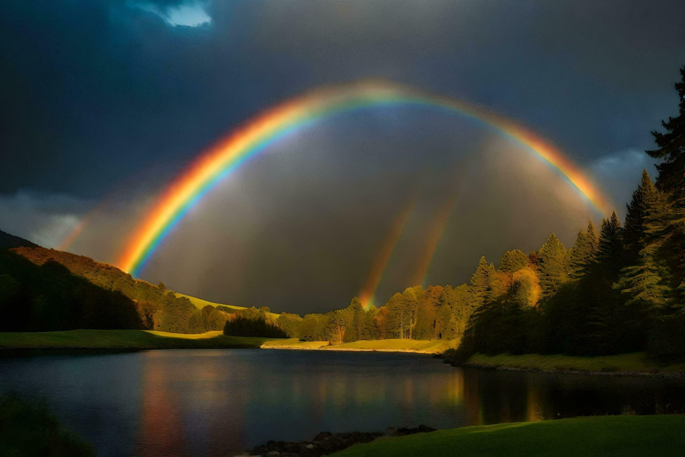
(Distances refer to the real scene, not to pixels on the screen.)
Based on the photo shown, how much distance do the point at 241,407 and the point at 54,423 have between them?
25773mm

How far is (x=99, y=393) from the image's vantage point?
2044 inches

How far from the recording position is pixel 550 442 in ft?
60.2

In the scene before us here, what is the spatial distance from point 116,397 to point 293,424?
2301 centimetres

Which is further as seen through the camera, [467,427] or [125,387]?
[125,387]

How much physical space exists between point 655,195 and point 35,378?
280ft

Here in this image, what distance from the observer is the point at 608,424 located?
20547 millimetres

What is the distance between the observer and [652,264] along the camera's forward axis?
6344 cm

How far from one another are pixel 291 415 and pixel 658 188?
36749mm

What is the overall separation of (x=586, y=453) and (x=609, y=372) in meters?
57.8

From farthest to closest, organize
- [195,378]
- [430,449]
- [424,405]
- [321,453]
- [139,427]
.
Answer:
[195,378]
[424,405]
[139,427]
[321,453]
[430,449]

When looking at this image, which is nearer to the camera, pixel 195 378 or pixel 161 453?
pixel 161 453

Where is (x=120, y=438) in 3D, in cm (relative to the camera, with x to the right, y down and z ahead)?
(-1386, 1310, 3033)

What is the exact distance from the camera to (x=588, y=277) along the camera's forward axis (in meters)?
77.7

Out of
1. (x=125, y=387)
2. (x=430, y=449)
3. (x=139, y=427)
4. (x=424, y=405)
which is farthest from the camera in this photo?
(x=125, y=387)

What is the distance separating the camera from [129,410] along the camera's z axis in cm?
4138

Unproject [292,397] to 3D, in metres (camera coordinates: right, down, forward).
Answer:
(-5.26, 17.93, 51.56)

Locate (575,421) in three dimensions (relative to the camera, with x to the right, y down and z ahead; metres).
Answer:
(10.88, 9.01, 22.73)

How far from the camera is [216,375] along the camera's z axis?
78.7 meters

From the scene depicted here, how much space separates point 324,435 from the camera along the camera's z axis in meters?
29.9

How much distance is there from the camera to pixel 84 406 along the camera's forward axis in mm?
42750

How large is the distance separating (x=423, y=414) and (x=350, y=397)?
13.6m

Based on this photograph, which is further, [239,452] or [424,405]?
[424,405]
